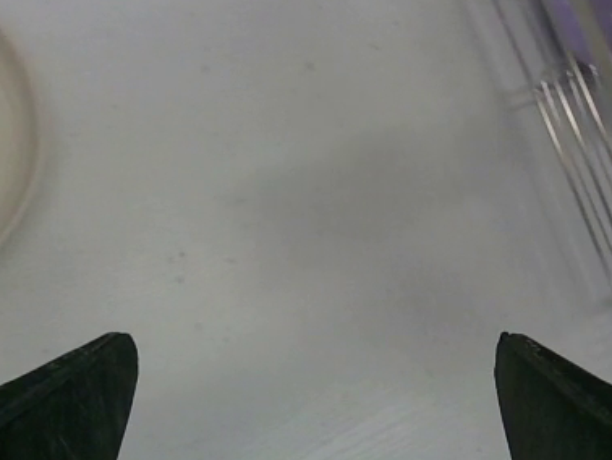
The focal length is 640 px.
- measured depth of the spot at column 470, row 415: 43 cm
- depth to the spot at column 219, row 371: 38 cm
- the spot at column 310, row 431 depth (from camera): 39 cm
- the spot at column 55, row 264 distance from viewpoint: 36 cm
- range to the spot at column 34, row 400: 10 cm
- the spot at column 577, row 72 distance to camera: 53 cm
